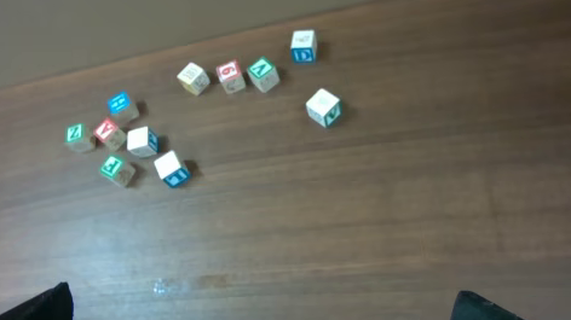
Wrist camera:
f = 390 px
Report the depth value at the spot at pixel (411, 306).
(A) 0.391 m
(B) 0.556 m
A
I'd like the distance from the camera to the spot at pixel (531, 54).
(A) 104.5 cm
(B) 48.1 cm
B
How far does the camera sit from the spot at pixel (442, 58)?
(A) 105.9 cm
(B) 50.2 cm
B
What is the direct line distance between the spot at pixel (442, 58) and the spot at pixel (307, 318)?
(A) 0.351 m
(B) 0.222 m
A
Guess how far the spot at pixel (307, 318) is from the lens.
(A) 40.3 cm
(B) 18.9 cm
A
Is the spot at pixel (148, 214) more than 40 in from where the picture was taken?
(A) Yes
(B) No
B
